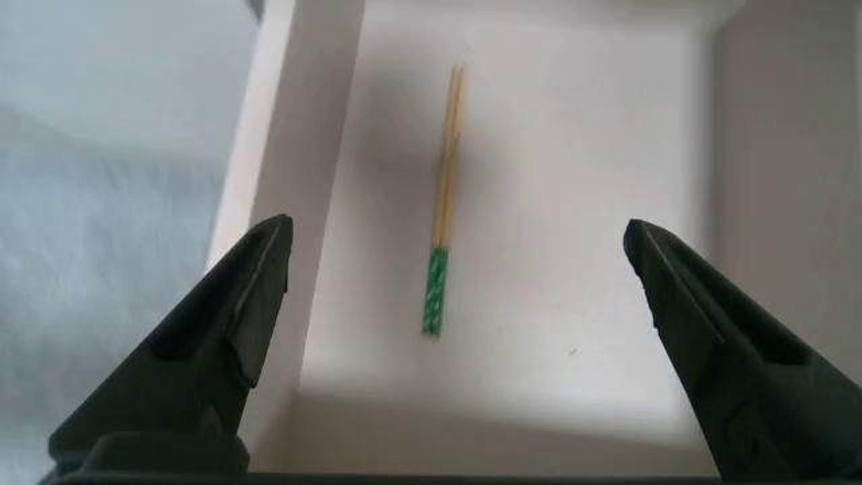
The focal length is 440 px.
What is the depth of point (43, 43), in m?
0.351
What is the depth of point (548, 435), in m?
0.344
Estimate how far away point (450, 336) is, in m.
0.361
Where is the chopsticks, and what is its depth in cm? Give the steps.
Location: (447, 175)
Endpoints: (430, 335), (460, 65)
Size in pixels = √((460 - 430)² + (335 - 65)²) = 272 px
Actual size ≈ 23.8 cm
Distance = focal length × actual size / size in pixels = 440 × 23.8 / 272 = 38.5 cm
